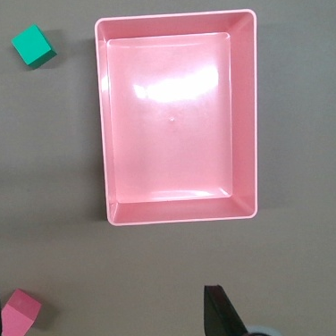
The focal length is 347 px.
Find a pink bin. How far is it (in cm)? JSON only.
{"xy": [244, 114], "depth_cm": 57.5}
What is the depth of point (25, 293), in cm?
68.5
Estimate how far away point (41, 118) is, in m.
0.63
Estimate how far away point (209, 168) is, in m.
0.64
